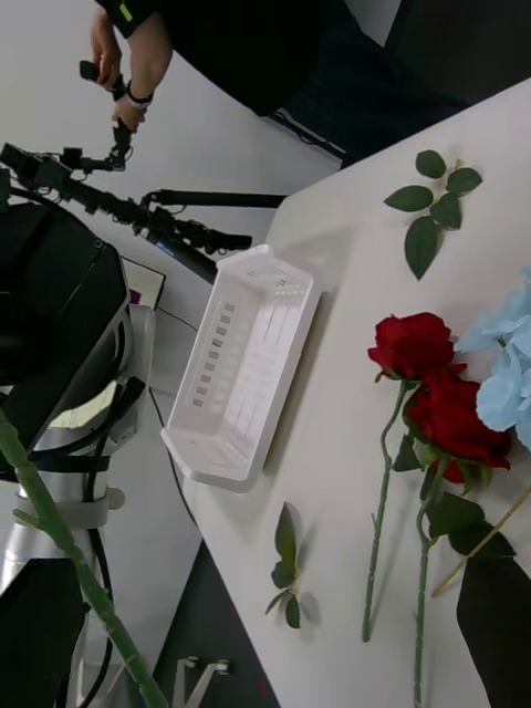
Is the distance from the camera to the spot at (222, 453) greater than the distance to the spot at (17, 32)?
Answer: No.
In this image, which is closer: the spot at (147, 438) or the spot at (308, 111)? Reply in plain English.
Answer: the spot at (308, 111)
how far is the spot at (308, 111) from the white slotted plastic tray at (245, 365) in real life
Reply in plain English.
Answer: 66 centimetres or so.
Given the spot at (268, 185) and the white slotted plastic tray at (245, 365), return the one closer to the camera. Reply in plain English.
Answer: The white slotted plastic tray at (245, 365) is in front.
